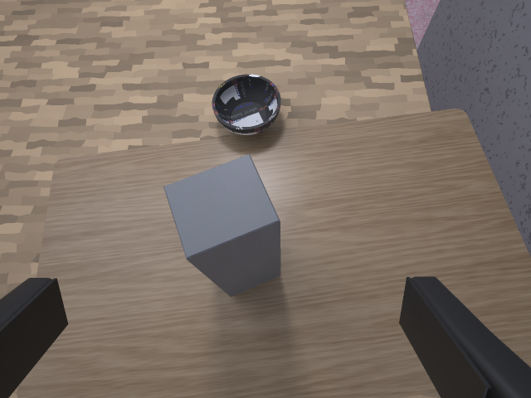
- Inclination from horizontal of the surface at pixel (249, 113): 0 deg
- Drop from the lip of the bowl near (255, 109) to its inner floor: 3.0 centimeters
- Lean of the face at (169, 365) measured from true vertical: 90 deg
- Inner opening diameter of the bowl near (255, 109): 7.9 centimeters
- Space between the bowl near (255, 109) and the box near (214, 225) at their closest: 12.2 centimeters
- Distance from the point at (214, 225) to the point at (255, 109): 28.5 centimeters
